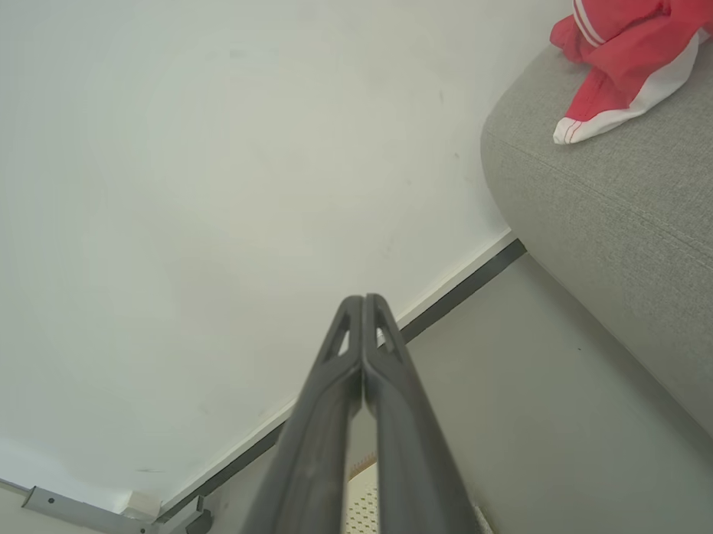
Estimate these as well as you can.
Prompt: In this image, is pixel <465, 292> over 100 cm away from the camera? Reply YES or NO.
Response: NO.

Prompt: In this image, is pixel <24, 63> over 24 cm away from the camera? Reply YES or NO.
Response: YES.

Prompt: In this image, is pixel <48, 50> over 20 cm away from the camera? Reply YES or NO.
Response: YES.

Prompt: In this image, is pixel <533, 35> over 30 cm away from the camera? Reply YES or NO.
Response: YES.

Prompt: Pixel <24, 63> and pixel <533, 35>: distance?
Response: ~58.3 cm.

Prompt: distance pixel <48, 50> and pixel <465, 292>
Response: ~63.3 cm.

